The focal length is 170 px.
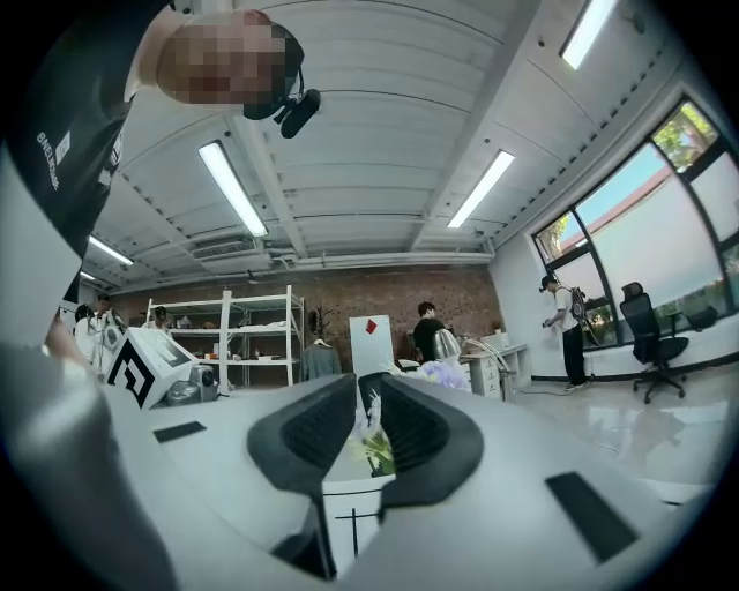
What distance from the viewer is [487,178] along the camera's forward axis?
4.598 ft

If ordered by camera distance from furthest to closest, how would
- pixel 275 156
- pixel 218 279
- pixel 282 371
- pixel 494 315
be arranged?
pixel 494 315 → pixel 218 279 → pixel 282 371 → pixel 275 156

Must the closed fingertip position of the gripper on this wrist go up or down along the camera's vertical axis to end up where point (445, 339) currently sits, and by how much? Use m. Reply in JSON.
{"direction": "down", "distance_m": 0.052}

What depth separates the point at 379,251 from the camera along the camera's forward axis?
3407 mm

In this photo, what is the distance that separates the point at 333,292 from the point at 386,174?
2.006m

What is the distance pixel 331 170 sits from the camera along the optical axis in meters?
1.639

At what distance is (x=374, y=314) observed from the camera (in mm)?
2953

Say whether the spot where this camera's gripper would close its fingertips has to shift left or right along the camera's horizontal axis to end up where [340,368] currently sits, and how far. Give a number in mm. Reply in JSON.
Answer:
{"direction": "left", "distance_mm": 404}

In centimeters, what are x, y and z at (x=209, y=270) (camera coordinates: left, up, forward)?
(297.9, 39.6, 252.6)

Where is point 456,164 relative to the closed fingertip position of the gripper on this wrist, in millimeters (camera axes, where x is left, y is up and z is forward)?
(-899, 1386, 1366)

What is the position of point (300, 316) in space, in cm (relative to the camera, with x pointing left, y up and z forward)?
(116.7, -41.2, 276.5)

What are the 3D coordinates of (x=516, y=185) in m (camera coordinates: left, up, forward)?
(-2.099, 1.543, 1.837)

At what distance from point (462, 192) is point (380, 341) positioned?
91.21 inches

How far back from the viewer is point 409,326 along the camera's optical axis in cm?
295.3

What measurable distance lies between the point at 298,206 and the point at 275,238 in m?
0.837

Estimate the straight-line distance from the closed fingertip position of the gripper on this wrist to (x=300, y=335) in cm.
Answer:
284.5

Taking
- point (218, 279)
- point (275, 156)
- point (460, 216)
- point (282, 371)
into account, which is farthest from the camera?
point (218, 279)

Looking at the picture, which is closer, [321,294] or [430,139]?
[430,139]

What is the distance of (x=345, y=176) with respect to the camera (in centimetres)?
173.9

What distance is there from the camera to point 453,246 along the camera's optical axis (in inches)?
136.94

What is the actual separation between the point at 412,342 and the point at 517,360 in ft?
7.004

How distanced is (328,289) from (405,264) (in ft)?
4.951

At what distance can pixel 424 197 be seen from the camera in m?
2.163

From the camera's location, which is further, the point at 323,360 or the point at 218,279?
the point at 218,279

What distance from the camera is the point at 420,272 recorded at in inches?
130.67

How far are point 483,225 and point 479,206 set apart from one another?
64.8cm

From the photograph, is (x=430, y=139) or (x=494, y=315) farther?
(x=494, y=315)
